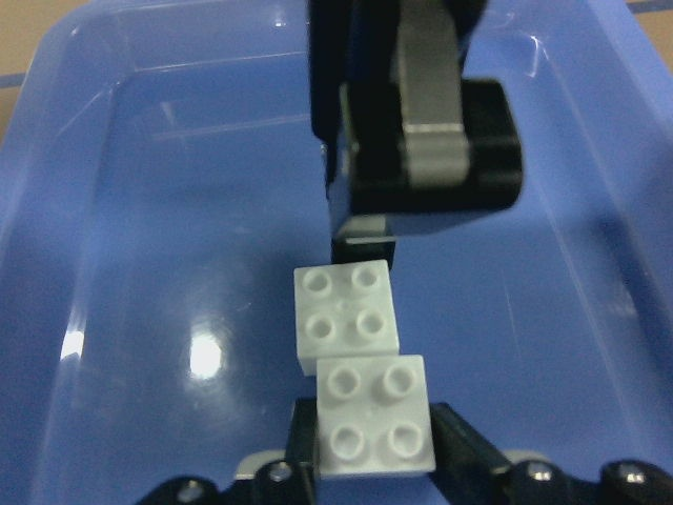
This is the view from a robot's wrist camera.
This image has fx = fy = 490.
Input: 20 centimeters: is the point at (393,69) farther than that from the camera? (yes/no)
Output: no
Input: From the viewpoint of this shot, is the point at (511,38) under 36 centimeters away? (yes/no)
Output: yes
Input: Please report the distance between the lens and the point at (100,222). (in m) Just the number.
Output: 0.207
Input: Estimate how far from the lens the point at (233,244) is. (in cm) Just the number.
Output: 19.7
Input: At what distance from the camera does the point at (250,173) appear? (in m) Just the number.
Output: 0.215
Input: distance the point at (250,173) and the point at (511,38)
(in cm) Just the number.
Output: 15.0
